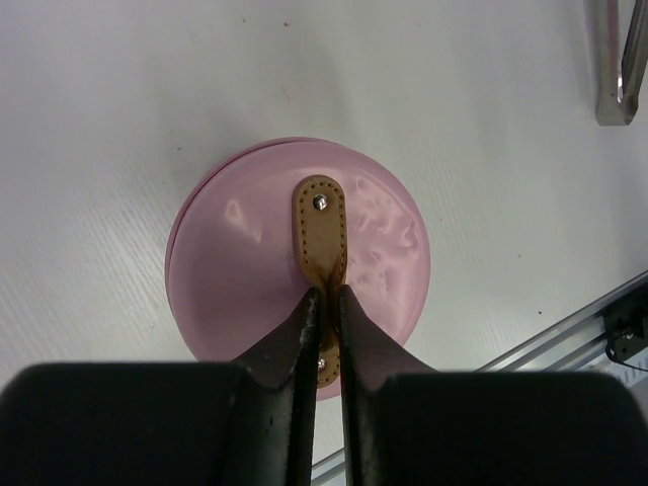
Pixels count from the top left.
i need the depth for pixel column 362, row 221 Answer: 15.1 cm
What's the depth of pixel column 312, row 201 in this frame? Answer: 14.3 cm
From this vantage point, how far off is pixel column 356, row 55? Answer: 29.6 cm
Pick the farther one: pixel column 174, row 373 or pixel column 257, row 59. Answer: Pixel column 257, row 59
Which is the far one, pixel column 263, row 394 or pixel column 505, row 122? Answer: Pixel column 505, row 122
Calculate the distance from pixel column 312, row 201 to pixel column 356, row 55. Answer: 20.1 cm
